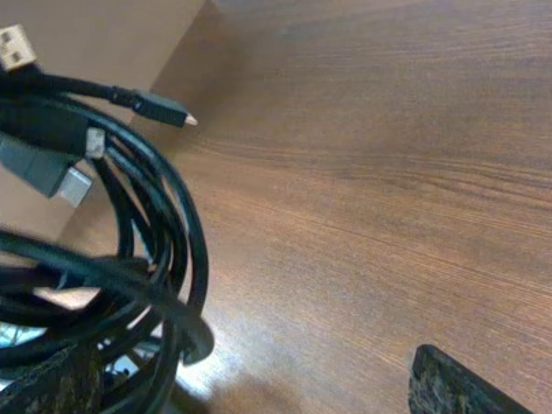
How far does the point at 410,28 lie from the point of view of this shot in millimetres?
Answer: 590 millimetres
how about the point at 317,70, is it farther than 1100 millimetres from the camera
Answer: No
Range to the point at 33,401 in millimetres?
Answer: 67 millimetres
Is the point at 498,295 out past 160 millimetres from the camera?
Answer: Yes
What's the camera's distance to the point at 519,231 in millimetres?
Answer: 385 millimetres
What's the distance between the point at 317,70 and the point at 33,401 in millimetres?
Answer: 655 millimetres
